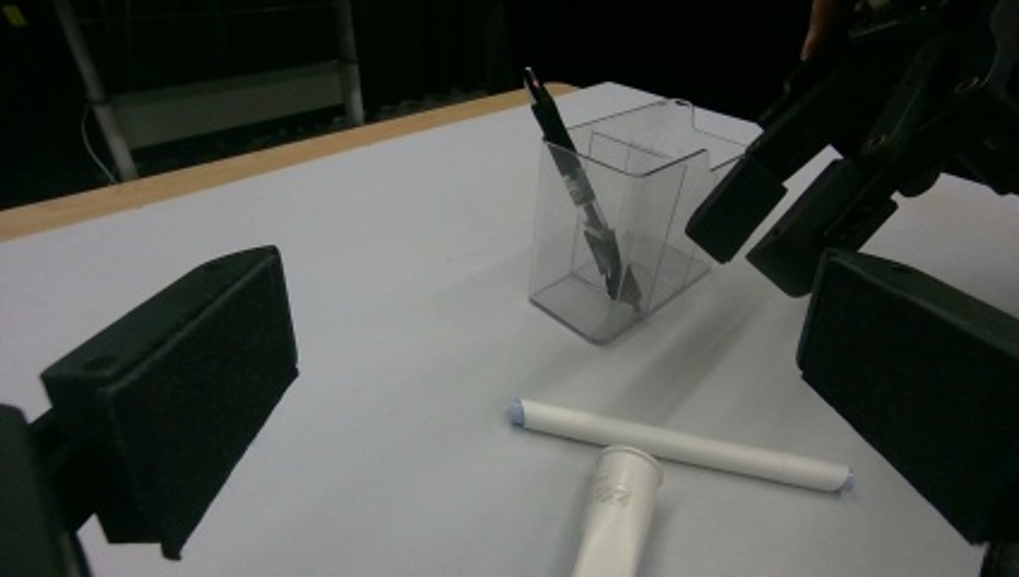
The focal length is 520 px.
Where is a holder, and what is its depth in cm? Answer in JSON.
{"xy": [628, 152], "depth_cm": 28.3}
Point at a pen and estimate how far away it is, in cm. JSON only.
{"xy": [599, 234], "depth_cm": 25.8}
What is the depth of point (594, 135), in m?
0.287
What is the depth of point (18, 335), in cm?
27.6
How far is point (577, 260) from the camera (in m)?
0.276
